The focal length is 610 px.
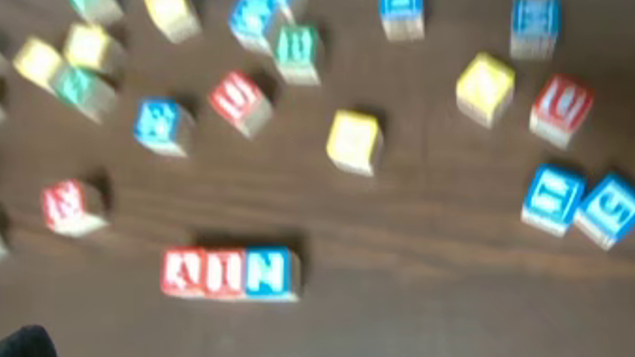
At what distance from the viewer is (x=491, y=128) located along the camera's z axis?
1.409 ft

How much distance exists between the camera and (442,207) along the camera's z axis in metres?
0.424

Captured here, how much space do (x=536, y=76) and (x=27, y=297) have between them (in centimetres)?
42.0

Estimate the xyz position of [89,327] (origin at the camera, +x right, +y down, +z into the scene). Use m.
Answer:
(-0.168, 0.110, 0.467)

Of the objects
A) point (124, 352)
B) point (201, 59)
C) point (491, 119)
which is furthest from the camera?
point (201, 59)

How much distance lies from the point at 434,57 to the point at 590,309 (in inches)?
8.15

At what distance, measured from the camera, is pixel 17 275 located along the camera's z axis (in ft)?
1.622

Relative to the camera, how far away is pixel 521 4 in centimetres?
41.6

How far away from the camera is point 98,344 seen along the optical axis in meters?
0.462

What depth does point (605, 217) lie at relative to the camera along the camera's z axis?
1.200 ft

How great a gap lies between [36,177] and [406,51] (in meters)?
0.320

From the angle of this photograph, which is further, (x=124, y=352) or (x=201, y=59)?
(x=201, y=59)

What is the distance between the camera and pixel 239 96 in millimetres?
453

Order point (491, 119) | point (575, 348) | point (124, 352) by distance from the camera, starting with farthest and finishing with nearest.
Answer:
point (124, 352) > point (491, 119) > point (575, 348)

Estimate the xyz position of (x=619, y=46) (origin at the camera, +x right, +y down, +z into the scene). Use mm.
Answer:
(218, -95, 422)

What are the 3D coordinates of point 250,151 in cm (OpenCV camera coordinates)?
(-5.0, -2.1, 47.3)

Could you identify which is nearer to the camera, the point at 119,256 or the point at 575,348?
the point at 575,348

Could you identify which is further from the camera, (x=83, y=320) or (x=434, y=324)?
(x=83, y=320)

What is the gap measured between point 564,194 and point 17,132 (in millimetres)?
443

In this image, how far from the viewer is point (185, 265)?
0.428m

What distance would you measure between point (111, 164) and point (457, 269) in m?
0.285

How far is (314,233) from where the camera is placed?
0.442m

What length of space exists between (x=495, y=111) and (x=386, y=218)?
106mm
